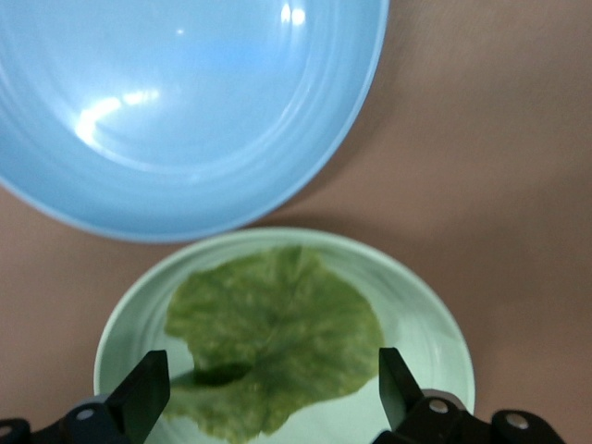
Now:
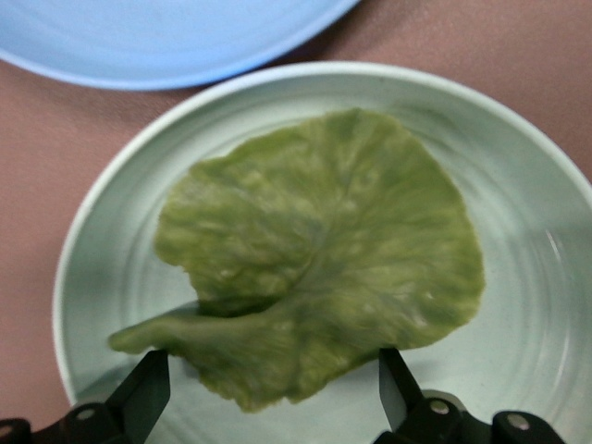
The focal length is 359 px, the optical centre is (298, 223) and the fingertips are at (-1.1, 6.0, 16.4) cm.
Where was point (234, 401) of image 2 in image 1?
[226, 440]
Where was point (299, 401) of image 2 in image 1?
[270, 434]
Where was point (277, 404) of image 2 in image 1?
[256, 438]
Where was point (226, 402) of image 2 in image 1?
[220, 441]
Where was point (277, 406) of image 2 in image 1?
[256, 439]
